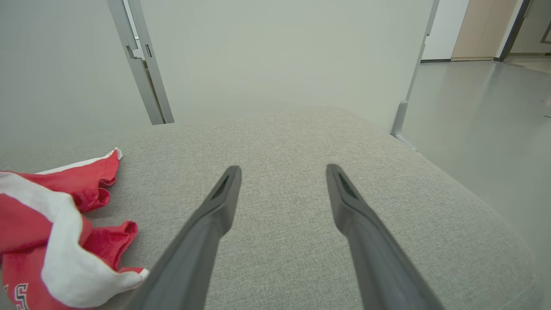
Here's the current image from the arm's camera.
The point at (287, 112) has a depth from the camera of 52 cm.
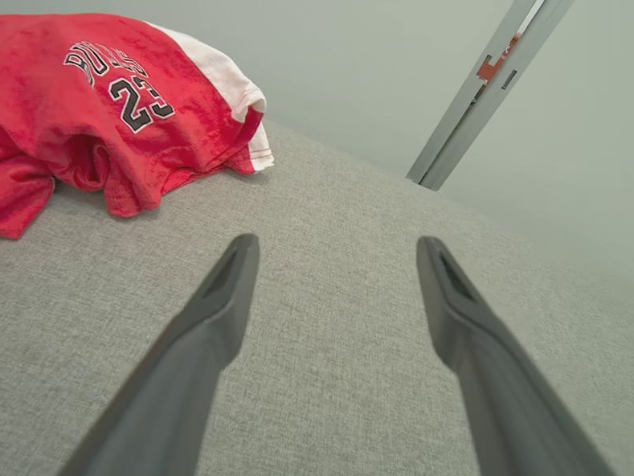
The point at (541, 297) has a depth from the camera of 36 cm.
